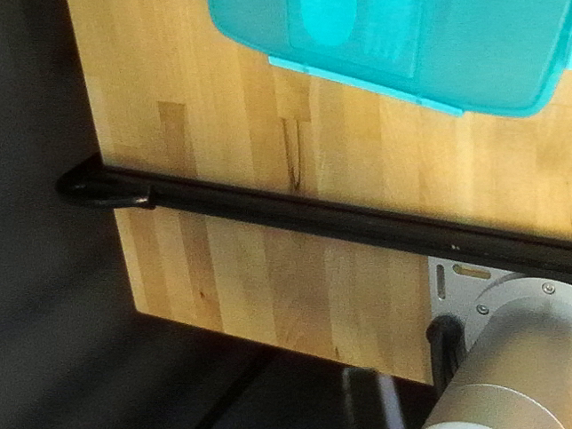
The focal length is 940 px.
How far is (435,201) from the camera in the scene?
2.328 feet

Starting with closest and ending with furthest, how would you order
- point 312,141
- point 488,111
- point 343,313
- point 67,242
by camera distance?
point 488,111 < point 312,141 < point 343,313 < point 67,242

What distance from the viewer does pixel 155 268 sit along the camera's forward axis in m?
0.939

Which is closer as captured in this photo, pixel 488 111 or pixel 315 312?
pixel 488 111

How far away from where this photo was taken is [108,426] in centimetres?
106.3

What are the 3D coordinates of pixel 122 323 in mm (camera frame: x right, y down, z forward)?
(-185, 125, 1060)

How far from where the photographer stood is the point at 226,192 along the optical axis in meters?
0.822

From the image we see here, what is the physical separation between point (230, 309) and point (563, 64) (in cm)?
43.2

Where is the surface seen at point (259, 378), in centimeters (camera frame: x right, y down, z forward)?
(-3.4, 21.8, 122.4)

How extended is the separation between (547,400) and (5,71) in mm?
594

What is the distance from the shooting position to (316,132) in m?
0.744

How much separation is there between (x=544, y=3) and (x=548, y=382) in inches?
9.21

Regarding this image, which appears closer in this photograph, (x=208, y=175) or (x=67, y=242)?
(x=208, y=175)

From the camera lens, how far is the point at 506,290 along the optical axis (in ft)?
2.228

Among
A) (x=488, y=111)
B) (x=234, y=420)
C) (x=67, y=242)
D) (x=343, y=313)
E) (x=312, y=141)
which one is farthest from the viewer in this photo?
(x=234, y=420)

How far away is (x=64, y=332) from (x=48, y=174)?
6.80 inches

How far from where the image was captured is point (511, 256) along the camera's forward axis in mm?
670

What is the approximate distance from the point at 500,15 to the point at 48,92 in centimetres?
49.2

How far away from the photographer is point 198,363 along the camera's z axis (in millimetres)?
1183

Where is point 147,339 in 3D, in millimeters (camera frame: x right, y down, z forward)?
(-162, 148, 1098)

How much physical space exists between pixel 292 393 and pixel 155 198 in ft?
1.436

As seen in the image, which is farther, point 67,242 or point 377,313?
point 67,242

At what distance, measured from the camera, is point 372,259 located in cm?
77.3
